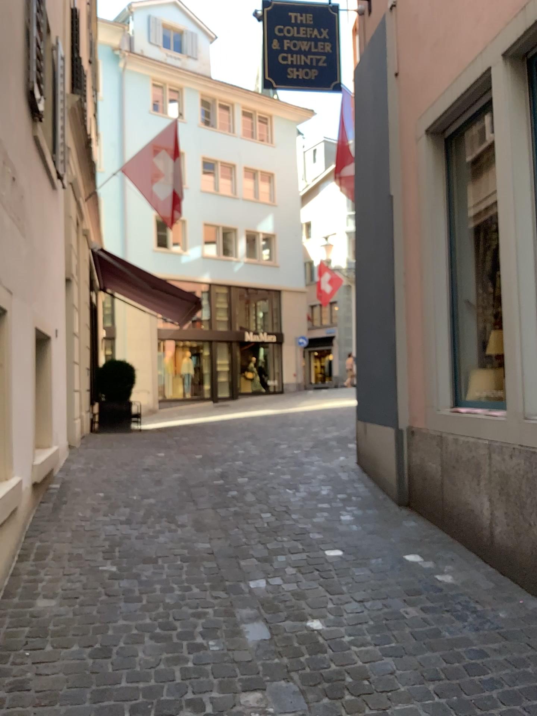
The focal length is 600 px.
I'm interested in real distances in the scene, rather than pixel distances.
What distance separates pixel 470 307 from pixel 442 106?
4.49ft

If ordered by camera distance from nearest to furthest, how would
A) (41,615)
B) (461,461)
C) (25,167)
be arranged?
1. (41,615)
2. (461,461)
3. (25,167)

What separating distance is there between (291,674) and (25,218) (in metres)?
3.36

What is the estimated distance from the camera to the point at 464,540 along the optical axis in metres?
3.81

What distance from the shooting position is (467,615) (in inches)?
114

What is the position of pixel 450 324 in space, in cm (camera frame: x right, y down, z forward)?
(129, -22, 431)

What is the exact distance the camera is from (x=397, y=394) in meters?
4.91

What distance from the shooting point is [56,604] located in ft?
9.85

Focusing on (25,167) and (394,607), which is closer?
(394,607)

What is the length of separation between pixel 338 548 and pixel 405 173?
297 cm

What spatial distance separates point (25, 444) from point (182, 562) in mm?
1311

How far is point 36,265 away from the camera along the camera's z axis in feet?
15.2

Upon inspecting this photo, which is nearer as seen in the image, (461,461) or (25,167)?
(461,461)

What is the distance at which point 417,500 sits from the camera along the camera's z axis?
4.52 m

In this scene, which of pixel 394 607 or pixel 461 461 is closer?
pixel 394 607

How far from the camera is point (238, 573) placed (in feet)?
11.3

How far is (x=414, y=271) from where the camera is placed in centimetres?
471

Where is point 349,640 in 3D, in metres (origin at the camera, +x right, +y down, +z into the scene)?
(0.36, 1.27, 2.70)

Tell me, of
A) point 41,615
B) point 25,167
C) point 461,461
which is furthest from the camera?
point 25,167

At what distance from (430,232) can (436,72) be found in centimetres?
109

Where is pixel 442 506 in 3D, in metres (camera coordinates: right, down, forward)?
(1.18, 1.03, 4.13)

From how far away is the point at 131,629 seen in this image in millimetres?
2787

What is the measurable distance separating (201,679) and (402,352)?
3.09 meters
